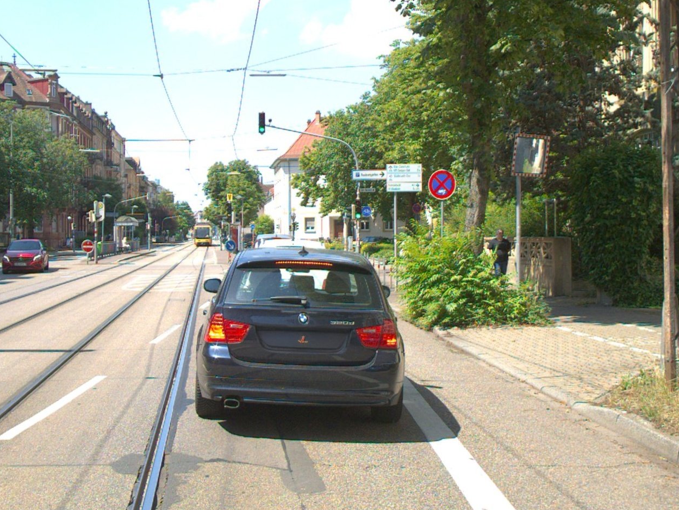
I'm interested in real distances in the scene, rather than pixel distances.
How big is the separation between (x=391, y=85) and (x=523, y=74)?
27996 mm

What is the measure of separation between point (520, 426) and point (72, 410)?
392 cm

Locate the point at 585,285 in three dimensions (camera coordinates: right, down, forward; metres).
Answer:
(5.95, 0.70, 21.85)

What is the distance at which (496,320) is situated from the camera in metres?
15.9

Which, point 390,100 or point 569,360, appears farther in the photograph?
point 390,100

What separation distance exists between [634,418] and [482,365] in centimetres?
412

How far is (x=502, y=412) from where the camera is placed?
8280 millimetres

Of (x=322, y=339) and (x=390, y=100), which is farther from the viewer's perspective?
(x=390, y=100)

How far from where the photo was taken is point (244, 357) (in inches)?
266

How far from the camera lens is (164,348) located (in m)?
12.1

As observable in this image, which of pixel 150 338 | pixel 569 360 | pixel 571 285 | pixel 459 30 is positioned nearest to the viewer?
pixel 569 360

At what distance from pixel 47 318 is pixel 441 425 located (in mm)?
11059

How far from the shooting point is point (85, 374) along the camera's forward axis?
31.9 ft

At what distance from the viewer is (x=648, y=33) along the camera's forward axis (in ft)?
85.5

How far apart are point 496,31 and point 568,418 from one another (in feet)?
30.0

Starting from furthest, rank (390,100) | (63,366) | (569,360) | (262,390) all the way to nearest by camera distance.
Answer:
(390,100)
(569,360)
(63,366)
(262,390)

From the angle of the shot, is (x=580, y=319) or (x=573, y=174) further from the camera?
(x=573, y=174)

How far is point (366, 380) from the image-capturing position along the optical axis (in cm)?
673

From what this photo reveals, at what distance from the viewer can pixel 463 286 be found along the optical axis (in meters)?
16.3

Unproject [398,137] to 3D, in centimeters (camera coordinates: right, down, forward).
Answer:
(316, -601, 4734)

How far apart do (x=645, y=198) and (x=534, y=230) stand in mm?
6469

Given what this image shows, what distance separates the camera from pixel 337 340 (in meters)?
6.75

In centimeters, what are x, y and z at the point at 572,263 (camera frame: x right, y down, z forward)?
(568, 19, 2201)
